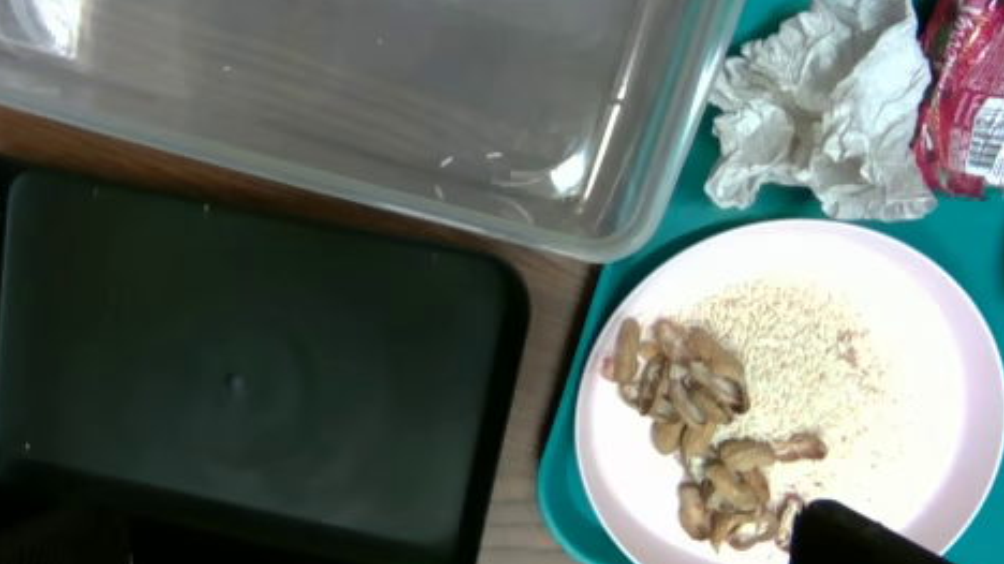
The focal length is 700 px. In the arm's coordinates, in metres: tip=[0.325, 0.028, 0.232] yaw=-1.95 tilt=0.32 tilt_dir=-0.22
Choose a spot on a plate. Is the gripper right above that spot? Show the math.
Plate: at (923, 320)
Where the gripper would land: (487, 284)
Offset right in the picture ≈ 0.193 m
Offset up in the picture ≈ -0.010 m
Picture right, in the arm's axes = (cos(yaw), sin(yaw)) = (cos(-1.95), sin(-1.95)) = (-0.370, -0.929)
Picture up, in the arm's axes = (-sin(yaw), cos(yaw)) = (0.929, -0.370)
Move = offset right × picture right + offset up × picture up = 0.193 × (-0.370, -0.929) + (-0.010) × (0.929, -0.370) = (-0.081, -0.176) m
New position = tip + move = (0.325, 0.028) + (-0.081, -0.176) = (0.244, -0.148) m
Distance to move = √((-0.081)² + (-0.176)²) = 0.194 m
Lined up (within 0.02 m)? 0.194 ≥ 0.02, so no
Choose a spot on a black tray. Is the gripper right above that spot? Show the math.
Black tray: at (224, 372)
Where the gripper would land: (487, 284)
Offset right in the picture ≈ -0.130 m
Offset up in the picture ≈ -0.046 m
Picture right, in the arm's axes = (cos(yaw), sin(yaw)) = (cos(-1.95), sin(-1.95)) = (-0.370, -0.929)
Picture up, in the arm's axes = (-sin(yaw), cos(yaw)) = (0.929, -0.370)
Move = offset right × picture right + offset up × picture up = -0.130 × (-0.370, -0.929) + (-0.046) × (0.929, -0.370) = (0.005, 0.138) m
New position = tip + move = (0.325, 0.028) + (0.005, 0.138) = (0.330, 0.166) m
Distance to move = √(0.005² + 0.138²) = 0.138 m
Lined up (within 0.02 m)? 0.138 ≥ 0.02, so no
